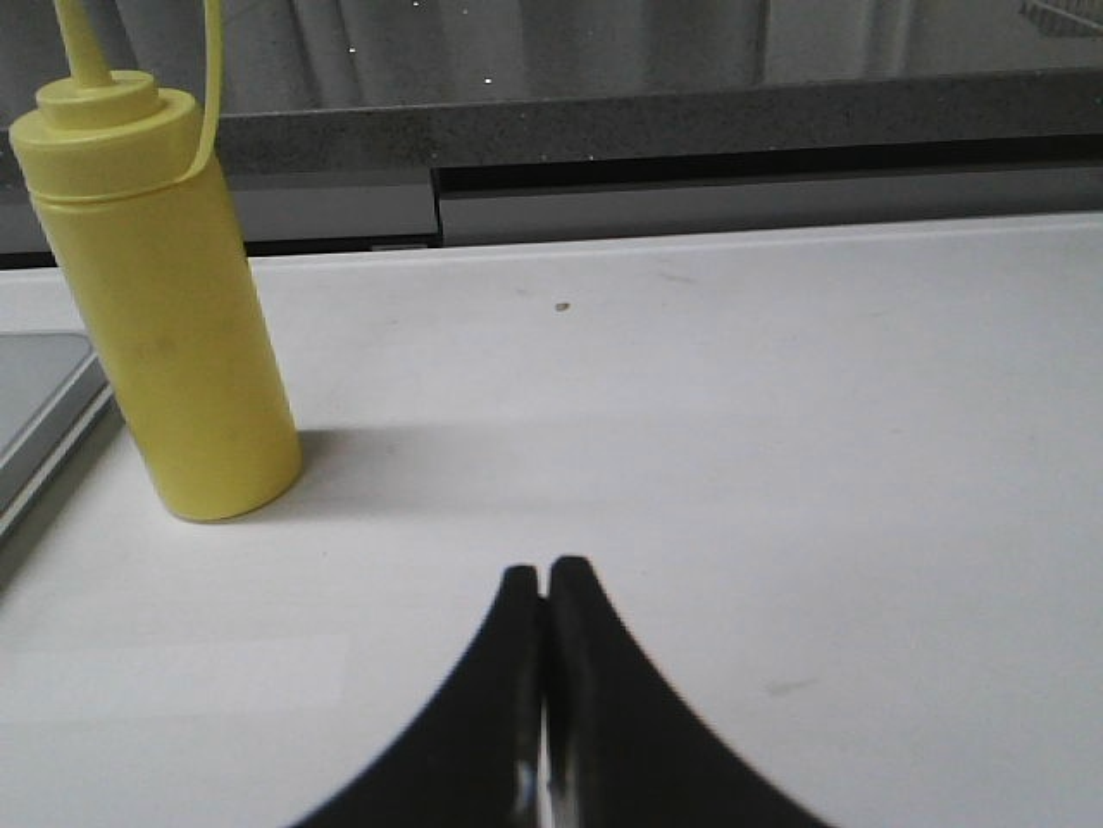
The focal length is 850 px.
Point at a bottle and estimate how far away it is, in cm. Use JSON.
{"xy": [161, 311], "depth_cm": 29.6}
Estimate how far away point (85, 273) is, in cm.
28.7
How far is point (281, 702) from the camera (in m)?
0.282
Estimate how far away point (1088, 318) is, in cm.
45.2
